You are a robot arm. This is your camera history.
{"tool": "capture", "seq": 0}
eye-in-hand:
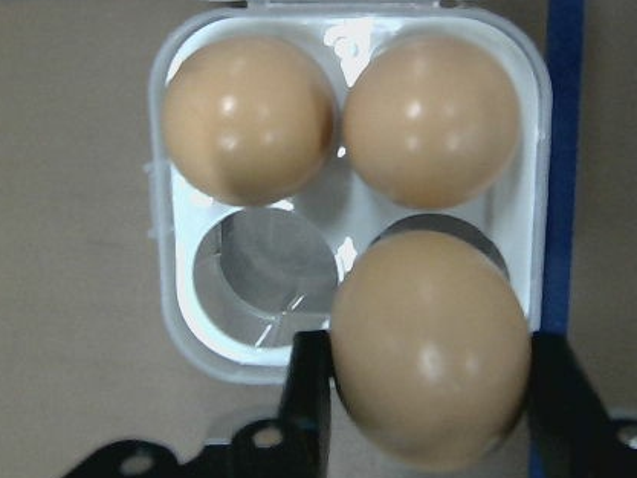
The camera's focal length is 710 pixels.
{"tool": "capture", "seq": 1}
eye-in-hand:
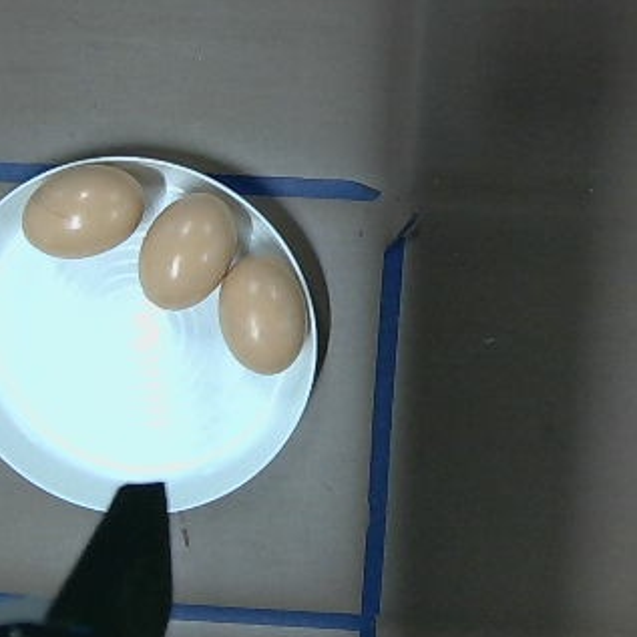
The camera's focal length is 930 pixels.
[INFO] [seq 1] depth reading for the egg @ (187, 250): 0.42m.
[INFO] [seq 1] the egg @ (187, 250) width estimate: 0.06m.
